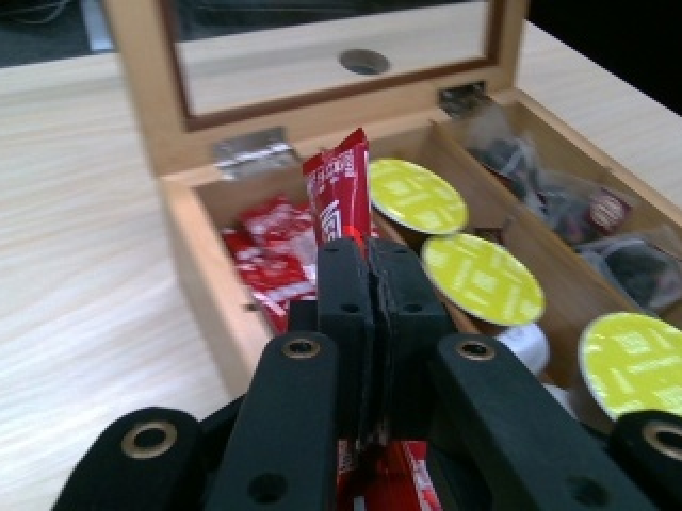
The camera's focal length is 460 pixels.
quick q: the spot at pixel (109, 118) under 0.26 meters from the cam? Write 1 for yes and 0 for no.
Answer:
0
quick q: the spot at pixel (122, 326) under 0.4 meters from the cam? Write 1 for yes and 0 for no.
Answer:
1
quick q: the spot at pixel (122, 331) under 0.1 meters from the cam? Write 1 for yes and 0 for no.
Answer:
0
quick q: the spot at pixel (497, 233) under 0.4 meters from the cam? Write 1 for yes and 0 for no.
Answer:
1
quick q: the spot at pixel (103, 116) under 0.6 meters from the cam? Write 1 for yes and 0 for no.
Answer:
1
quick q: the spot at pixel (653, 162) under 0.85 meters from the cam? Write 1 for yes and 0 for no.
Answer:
1
